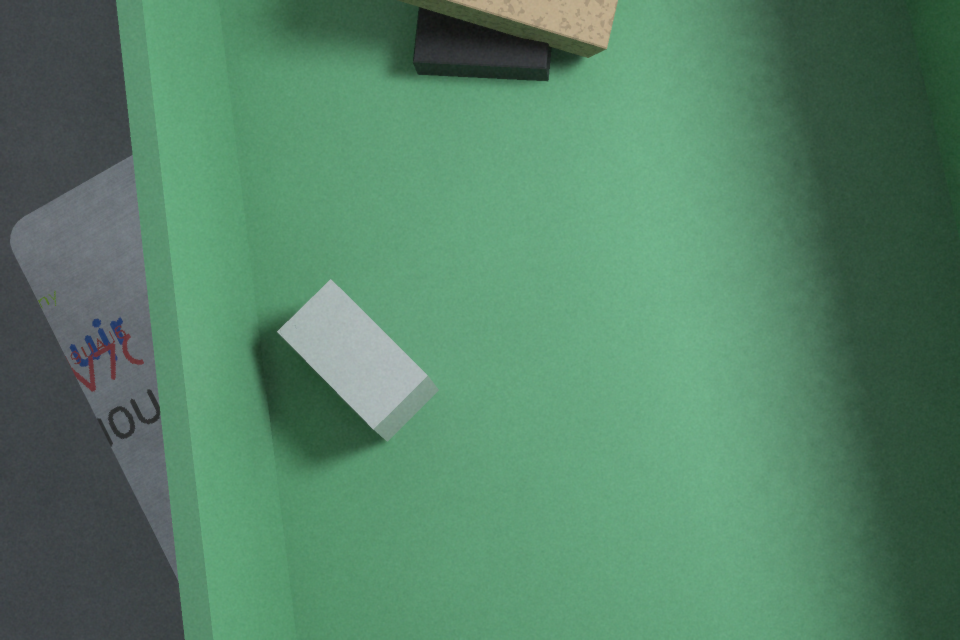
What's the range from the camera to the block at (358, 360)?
roughly 0.858m
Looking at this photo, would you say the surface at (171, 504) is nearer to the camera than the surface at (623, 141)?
yes
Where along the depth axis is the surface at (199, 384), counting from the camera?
roughly 0.762m
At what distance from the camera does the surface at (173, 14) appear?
roughly 0.837m
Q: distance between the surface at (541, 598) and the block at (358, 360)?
roughly 0.155m
